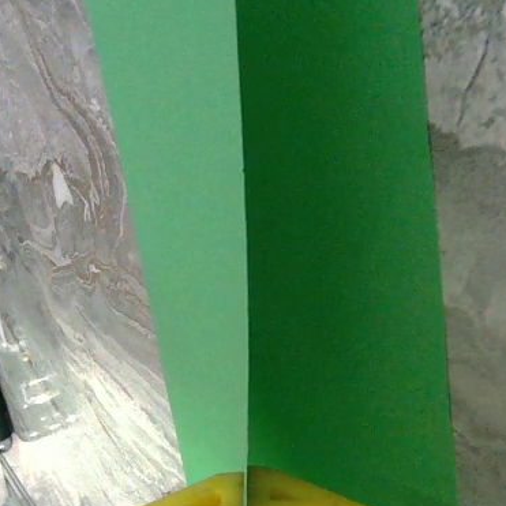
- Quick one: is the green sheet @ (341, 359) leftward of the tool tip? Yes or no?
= No.
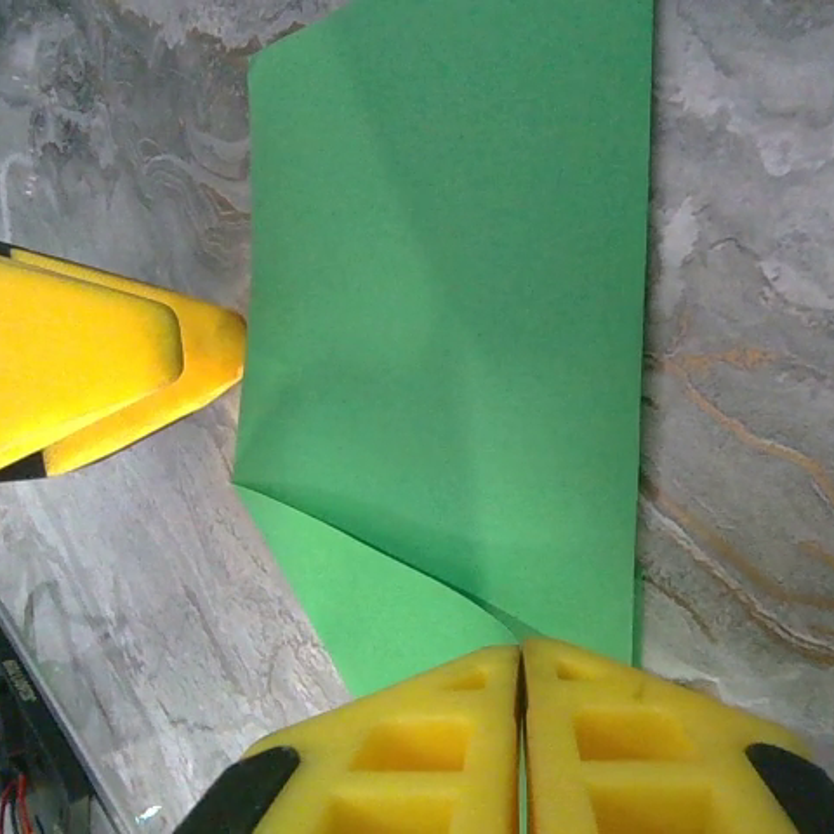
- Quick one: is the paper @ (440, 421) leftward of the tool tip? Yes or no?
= Yes.
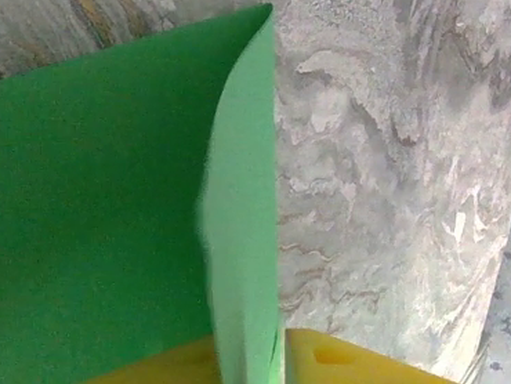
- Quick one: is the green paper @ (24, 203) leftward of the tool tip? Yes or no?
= Yes.
